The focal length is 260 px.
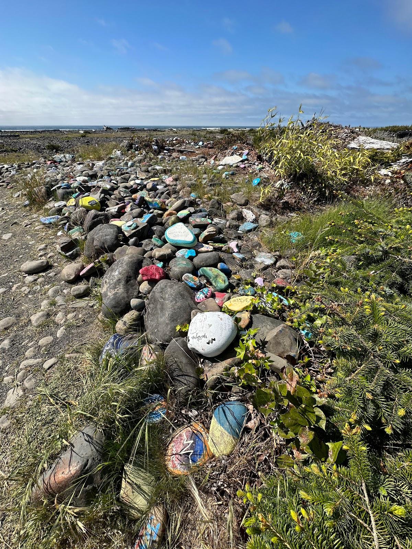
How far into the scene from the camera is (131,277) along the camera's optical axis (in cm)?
266

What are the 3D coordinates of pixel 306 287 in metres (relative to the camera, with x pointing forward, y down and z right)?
(2.09, 0.10, 0.82)

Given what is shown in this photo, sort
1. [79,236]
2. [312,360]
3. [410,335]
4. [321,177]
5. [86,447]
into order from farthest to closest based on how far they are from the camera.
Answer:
[321,177]
[79,236]
[312,360]
[86,447]
[410,335]

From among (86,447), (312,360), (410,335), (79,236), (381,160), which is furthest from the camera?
(381,160)

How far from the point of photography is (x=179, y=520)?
1372mm

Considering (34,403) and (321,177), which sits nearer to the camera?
(34,403)

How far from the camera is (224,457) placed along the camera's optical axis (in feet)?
5.13

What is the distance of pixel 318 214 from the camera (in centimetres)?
395

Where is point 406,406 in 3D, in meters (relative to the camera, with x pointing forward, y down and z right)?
(1.05, 0.54, 0.82)

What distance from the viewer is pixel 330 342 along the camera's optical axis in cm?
147

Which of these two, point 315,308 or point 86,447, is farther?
point 315,308

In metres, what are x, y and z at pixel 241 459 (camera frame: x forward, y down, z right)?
(1.50, 1.08, 0.21)

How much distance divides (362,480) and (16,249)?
15.7 ft

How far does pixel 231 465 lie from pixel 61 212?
15.2 feet

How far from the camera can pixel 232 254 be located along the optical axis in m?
3.15

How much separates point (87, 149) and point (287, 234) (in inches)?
422

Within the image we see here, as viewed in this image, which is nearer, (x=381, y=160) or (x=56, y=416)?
(x=56, y=416)

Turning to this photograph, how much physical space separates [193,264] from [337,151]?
14.8 feet

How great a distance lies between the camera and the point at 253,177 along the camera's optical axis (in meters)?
5.42

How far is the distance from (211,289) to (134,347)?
35.1 inches

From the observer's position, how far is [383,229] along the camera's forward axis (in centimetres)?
228

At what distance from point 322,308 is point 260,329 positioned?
0.49 meters

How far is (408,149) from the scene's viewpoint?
571 centimetres
